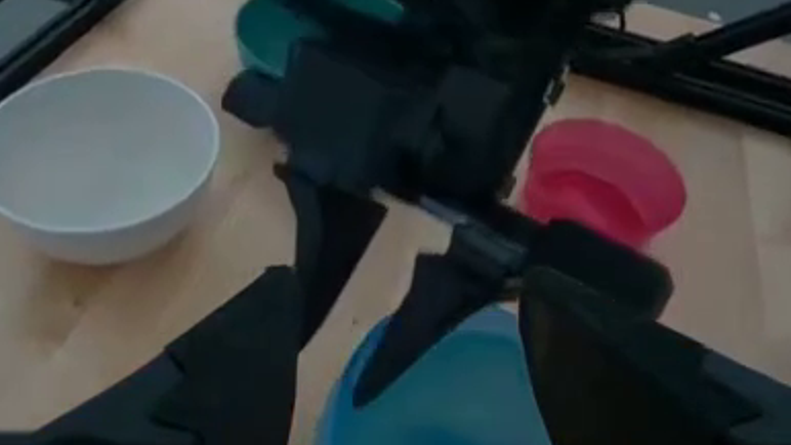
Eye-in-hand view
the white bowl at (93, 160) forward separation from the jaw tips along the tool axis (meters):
0.355
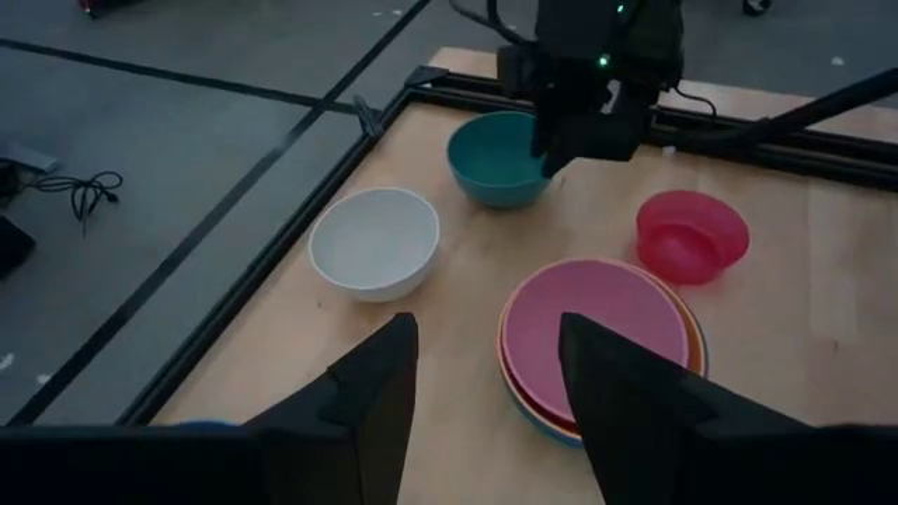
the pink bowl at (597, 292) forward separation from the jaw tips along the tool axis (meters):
0.261
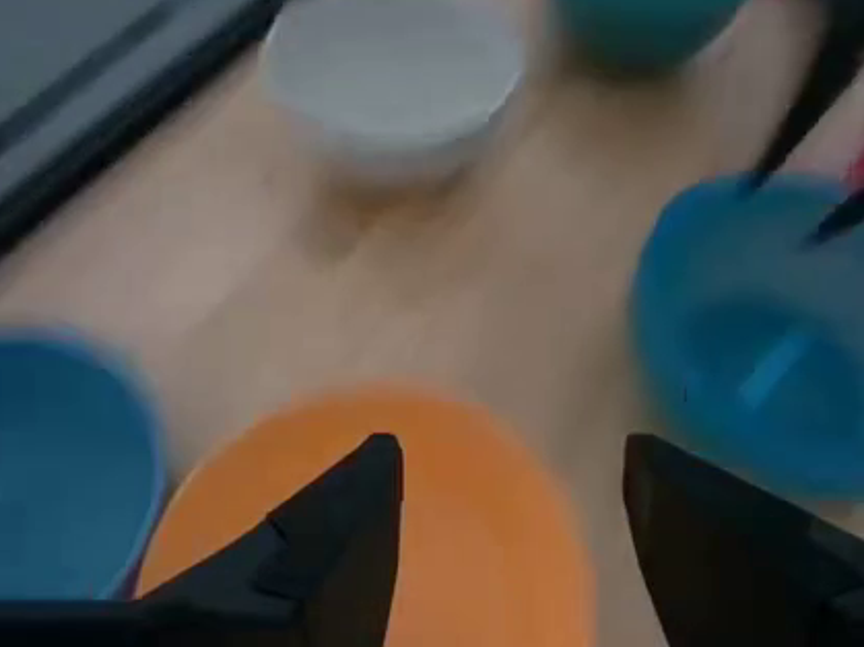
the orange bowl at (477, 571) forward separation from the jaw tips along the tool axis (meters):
0.163
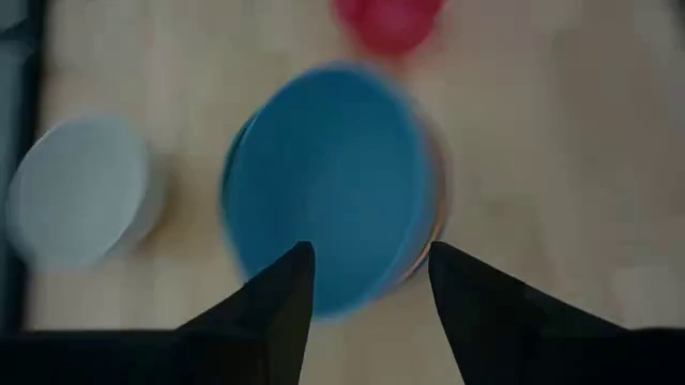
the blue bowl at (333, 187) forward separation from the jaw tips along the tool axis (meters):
0.133
